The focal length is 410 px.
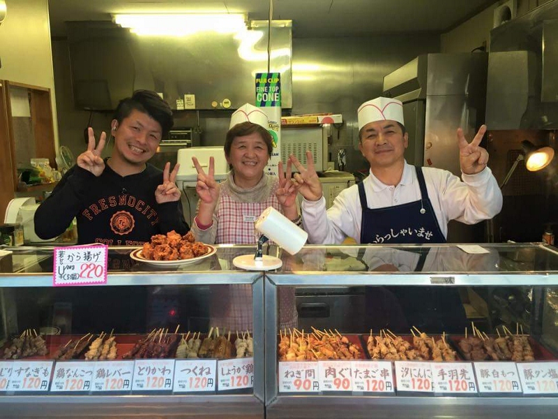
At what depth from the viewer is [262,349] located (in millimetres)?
1259

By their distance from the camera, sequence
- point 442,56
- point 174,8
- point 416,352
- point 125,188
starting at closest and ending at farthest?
point 416,352, point 125,188, point 442,56, point 174,8

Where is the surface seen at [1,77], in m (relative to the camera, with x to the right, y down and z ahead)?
(-2.22, -1.05, 3.31)

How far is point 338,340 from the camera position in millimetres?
1557

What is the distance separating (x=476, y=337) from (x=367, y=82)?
5.29 m

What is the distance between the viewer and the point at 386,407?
1.26 meters

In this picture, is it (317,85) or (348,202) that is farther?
(317,85)

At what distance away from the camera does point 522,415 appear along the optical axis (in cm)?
124

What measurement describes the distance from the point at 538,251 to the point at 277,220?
3.19ft

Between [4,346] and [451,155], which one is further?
[451,155]

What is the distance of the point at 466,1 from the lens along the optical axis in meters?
4.67

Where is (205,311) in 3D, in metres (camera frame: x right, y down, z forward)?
(-0.29, 0.40, 1.63)

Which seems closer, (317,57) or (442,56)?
(442,56)

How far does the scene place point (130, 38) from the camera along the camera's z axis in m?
5.46

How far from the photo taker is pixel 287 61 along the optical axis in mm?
5574

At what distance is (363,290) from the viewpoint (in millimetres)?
1579

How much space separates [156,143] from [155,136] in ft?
0.12

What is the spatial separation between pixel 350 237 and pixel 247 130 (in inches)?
31.1

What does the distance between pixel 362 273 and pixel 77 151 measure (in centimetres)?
620

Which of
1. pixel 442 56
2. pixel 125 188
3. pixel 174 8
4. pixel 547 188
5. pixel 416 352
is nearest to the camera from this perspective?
pixel 416 352

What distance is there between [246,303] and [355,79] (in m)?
5.40

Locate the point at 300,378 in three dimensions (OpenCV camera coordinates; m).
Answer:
(0.07, 0.54, 1.31)

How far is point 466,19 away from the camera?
5.34m
